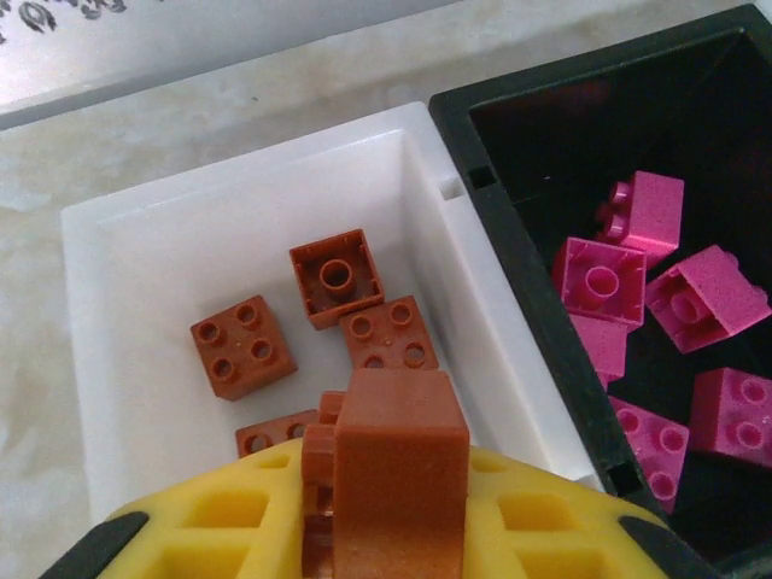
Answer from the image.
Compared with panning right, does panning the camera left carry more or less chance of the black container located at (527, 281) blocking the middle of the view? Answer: less
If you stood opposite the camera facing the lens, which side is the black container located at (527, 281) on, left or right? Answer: left
